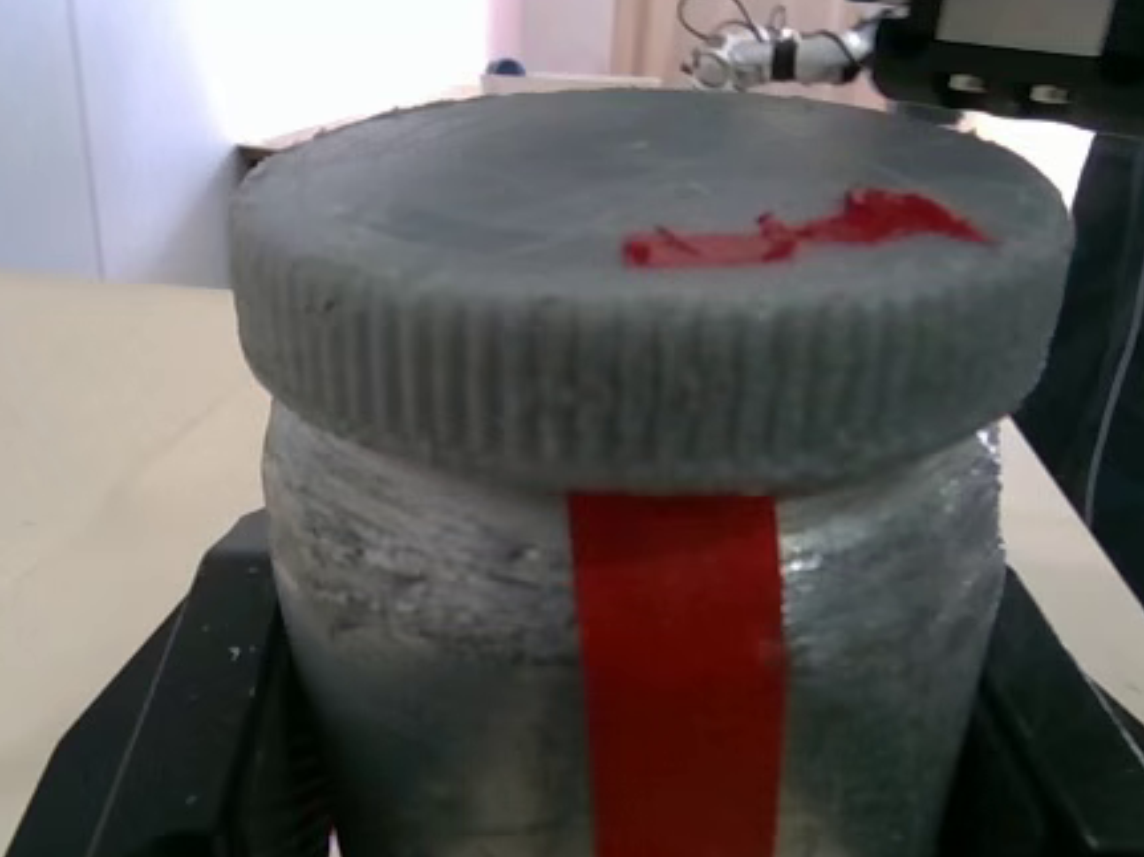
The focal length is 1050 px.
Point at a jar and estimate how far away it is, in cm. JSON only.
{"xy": [651, 696], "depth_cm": 5.7}
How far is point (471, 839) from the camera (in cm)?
6.4
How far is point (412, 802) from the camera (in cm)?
6.5
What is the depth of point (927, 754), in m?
0.063
